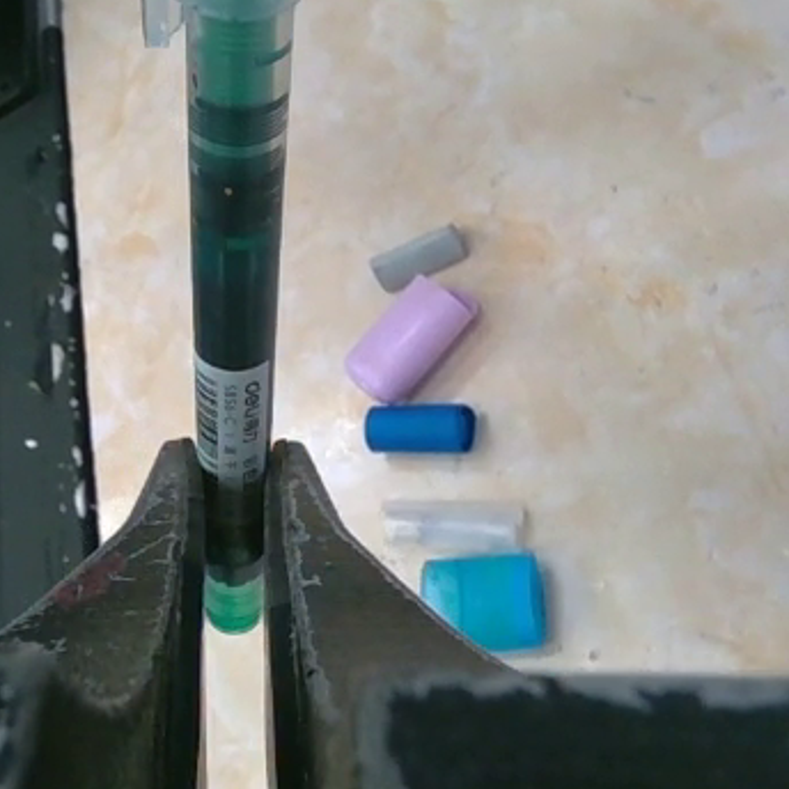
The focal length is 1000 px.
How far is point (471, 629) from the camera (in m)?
0.27
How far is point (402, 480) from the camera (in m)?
0.31
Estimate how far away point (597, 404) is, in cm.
28.8
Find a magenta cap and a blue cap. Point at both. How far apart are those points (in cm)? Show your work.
Magenta cap: pixel (423, 324), depth ≈ 30.8 cm
Blue cap: pixel (409, 427), depth ≈ 30.0 cm
Gap across the image ≈ 3.2 cm
Depth gap = 30.8 - 30.0 = 0.8 cm
Distance = √(gap across the image² + depth gap²) = √(3.2² + 0.8²) = 3.3 cm
